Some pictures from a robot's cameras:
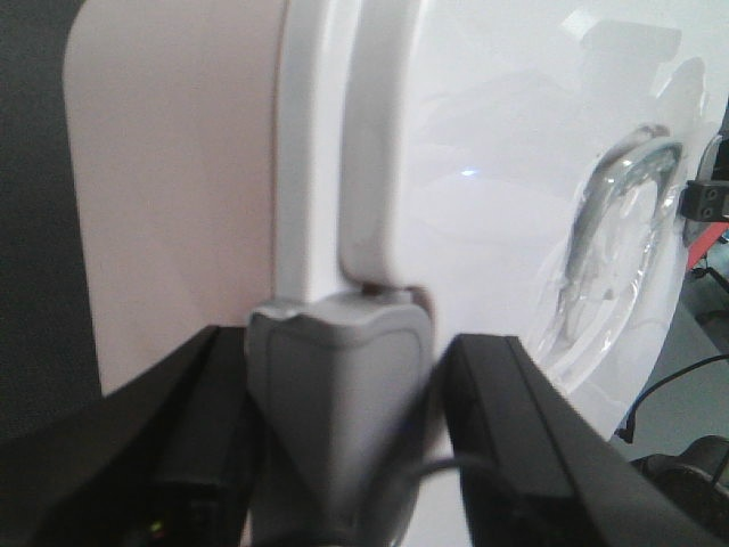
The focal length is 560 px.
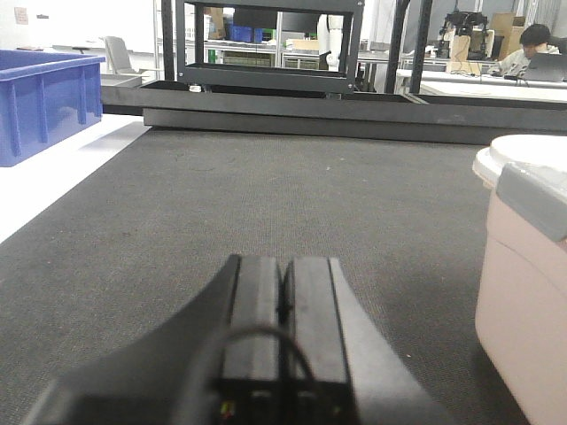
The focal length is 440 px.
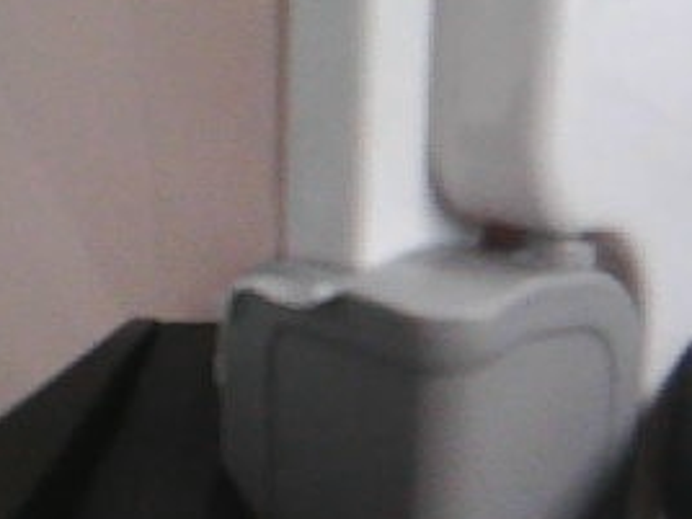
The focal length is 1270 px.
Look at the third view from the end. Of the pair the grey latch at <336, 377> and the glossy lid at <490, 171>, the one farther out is the glossy lid.
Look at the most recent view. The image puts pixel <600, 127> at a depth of 9.4 cm.
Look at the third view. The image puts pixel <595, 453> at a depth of 10.0 cm.
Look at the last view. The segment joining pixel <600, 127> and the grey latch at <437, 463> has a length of 2.8 cm.
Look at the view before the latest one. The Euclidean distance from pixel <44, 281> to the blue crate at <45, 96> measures 52.3 cm.
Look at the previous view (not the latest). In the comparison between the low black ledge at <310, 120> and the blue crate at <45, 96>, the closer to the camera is the blue crate.
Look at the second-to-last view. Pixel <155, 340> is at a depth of 7.4 cm.
